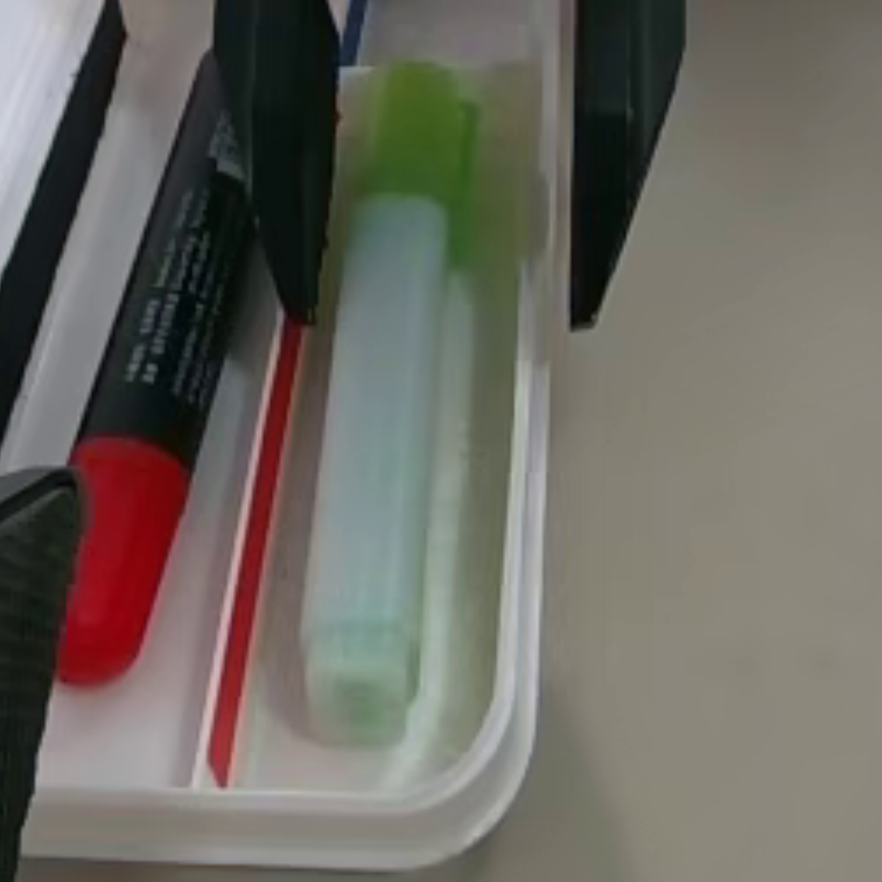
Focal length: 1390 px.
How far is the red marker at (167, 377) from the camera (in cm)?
20.4
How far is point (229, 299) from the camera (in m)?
0.214
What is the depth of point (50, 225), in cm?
23.6
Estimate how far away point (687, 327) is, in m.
0.220
